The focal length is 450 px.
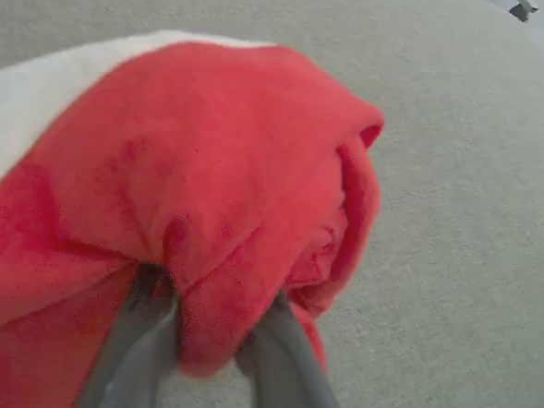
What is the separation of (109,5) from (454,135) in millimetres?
247

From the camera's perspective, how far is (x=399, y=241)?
264 mm

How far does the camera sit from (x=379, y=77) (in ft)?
1.088

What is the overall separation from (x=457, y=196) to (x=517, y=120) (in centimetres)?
14.8

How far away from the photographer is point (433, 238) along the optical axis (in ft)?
0.920

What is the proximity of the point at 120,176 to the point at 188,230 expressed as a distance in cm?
2.2

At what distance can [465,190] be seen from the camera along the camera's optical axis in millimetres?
319

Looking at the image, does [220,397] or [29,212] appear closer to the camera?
[29,212]

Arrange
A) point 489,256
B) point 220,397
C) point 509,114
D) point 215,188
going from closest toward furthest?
1. point 215,188
2. point 220,397
3. point 489,256
4. point 509,114

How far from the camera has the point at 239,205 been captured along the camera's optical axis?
0.087 meters

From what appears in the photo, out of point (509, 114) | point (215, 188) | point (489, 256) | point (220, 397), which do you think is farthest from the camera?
point (509, 114)

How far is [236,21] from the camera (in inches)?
11.18

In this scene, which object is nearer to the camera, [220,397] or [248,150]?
[248,150]

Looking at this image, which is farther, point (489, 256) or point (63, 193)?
point (489, 256)

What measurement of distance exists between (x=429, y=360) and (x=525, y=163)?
0.214m

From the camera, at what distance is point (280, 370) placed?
72mm

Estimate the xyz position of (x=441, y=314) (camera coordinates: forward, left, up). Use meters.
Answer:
(0.257, -0.088, -0.058)

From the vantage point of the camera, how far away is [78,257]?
0.306 feet

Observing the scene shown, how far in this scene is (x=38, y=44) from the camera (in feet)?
0.653

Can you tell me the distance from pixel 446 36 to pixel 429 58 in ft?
0.195

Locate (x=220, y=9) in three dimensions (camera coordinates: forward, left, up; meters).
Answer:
(0.282, 0.033, 0.122)

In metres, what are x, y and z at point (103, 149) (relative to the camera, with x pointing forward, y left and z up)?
(0.094, 0.036, 0.012)
